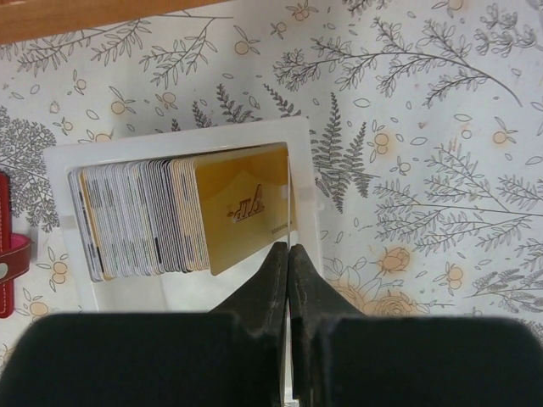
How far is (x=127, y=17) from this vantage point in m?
0.227

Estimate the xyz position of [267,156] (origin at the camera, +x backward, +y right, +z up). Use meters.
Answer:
(-0.191, -0.002, 0.024)

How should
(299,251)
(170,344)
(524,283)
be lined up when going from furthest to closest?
(524,283) → (299,251) → (170,344)

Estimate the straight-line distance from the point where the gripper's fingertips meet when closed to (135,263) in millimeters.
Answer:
76

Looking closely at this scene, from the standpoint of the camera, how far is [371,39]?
0.741 ft

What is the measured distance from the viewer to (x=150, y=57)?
0.234 meters

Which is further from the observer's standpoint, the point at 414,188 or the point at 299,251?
the point at 414,188

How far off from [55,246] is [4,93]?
104mm

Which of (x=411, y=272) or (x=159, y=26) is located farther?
(x=411, y=272)

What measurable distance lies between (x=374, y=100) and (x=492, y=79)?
0.251 feet

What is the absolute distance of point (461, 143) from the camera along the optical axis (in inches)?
9.24

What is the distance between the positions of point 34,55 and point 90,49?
3.6 centimetres

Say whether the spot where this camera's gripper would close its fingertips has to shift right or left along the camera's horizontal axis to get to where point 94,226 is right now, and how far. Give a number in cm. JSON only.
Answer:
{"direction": "left", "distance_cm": 8.8}

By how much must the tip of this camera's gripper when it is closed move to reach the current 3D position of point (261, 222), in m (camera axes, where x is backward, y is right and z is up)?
(-0.046, -0.012, 0.010)

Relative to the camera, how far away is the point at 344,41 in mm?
227

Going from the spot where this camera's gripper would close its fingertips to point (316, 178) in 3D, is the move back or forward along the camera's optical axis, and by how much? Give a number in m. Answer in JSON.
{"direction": "forward", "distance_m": 0.095}

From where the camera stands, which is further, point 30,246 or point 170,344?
point 30,246

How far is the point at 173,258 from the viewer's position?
0.172 m

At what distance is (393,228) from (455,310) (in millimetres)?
78

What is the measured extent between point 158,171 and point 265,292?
0.096m

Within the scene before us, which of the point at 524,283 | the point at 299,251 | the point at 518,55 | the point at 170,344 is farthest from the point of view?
the point at 524,283

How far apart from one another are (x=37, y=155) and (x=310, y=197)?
0.620 ft

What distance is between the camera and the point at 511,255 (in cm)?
24.7

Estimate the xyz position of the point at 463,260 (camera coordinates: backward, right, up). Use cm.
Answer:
(-24.9, 13.5, -4.0)

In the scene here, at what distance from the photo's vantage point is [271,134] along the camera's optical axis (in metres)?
0.169

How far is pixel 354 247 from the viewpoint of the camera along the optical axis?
0.251m

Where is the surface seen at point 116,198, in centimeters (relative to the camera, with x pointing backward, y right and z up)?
(-17.0, -7.0, 0.2)
